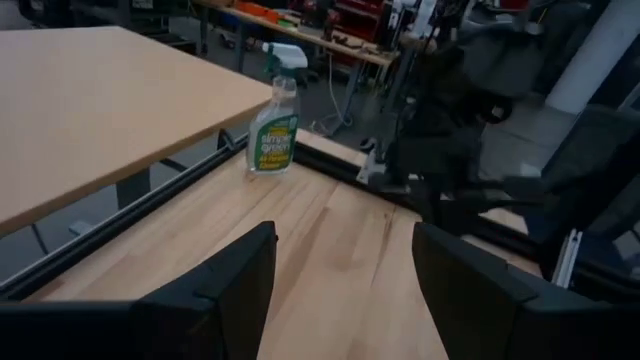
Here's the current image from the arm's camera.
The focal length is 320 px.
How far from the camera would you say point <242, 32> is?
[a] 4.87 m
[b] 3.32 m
[b]
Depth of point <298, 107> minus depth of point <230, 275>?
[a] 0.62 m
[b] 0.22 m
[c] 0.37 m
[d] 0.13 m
[a]
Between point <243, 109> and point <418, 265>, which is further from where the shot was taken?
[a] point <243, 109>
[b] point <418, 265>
[a]
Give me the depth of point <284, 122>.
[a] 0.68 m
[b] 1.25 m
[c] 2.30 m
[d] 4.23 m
[a]
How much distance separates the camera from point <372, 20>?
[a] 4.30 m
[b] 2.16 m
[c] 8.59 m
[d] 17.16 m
[a]
